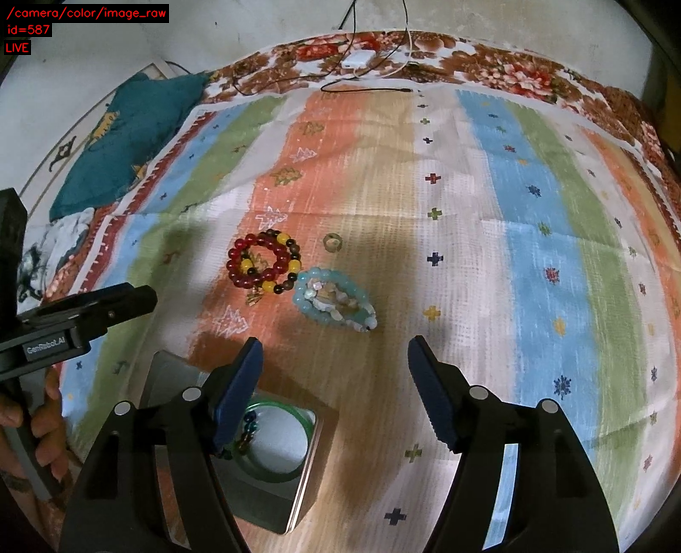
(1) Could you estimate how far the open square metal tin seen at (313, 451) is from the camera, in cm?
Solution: 12.3 centimeters
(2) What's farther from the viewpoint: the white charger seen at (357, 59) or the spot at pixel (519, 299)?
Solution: The white charger seen at (357, 59)
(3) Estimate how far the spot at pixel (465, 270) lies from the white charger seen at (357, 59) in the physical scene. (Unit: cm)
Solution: 69.0 centimeters
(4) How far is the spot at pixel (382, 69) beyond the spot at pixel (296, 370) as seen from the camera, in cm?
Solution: 29.5 centimeters
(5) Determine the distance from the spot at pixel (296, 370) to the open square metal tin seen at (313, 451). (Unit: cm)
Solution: 9.4 centimeters
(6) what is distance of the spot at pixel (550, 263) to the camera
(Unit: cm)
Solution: 21.3 centimeters
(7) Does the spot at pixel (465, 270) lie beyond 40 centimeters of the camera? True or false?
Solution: False
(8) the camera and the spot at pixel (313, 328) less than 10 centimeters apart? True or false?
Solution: False
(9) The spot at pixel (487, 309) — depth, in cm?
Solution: 20.6 centimeters
